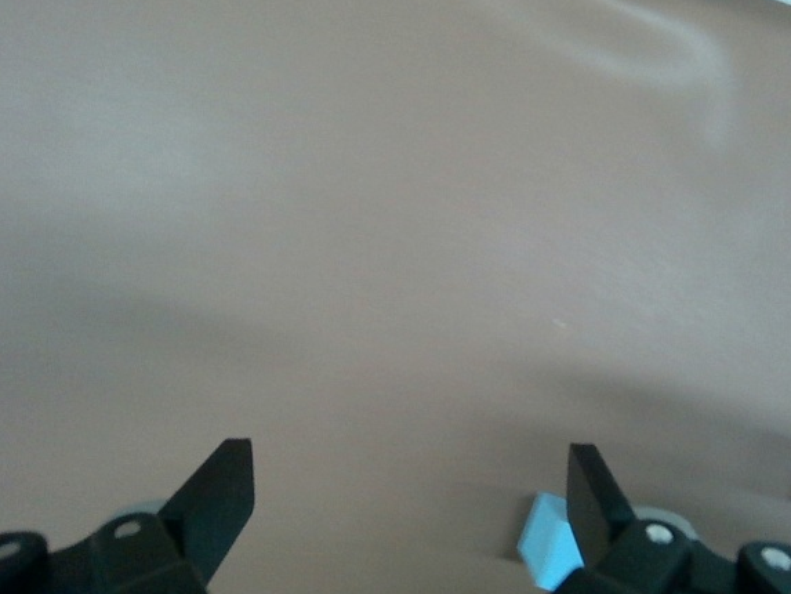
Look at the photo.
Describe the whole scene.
The camera looks out over a smooth, plain beige surface with soft shadows and faint reflections of light. Two black gripper fingers reach in from the bottom corners, and a small light blue block sits beside the right one.
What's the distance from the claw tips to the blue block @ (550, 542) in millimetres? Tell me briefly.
Close to 348 mm.
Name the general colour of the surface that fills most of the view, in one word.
Beige
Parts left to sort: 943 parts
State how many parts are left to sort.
There are 943 parts left to sort.
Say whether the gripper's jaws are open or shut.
The gripper's jaws are open, with a wide gap between them.
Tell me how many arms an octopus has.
An octopus has eight arms.
